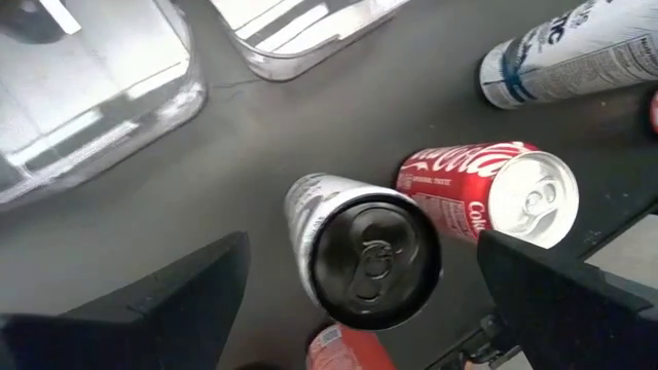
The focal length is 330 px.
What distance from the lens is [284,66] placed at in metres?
0.268

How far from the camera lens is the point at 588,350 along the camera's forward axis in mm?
61

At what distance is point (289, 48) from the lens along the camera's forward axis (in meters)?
0.268

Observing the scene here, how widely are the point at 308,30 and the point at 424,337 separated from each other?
0.960 ft

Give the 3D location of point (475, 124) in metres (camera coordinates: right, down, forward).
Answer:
(0.132, -0.058, 0.305)

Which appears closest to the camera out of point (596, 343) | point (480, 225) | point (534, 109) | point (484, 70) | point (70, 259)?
point (596, 343)

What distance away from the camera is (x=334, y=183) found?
16.6 cm

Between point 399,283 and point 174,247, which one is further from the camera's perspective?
point 174,247

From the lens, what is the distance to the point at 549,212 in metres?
0.181

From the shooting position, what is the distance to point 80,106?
243mm

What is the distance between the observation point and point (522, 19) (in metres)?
0.305

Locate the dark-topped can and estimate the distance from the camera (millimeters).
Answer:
[362, 252], 128 millimeters

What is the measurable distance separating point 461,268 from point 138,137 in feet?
0.984

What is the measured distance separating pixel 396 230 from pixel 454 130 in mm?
203

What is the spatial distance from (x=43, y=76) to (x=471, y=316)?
16.06 inches

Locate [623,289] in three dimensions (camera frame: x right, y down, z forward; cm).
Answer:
(5.8, 2.0, 6.6)

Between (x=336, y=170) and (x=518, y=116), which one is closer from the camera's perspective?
(x=336, y=170)

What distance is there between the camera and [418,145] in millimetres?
296
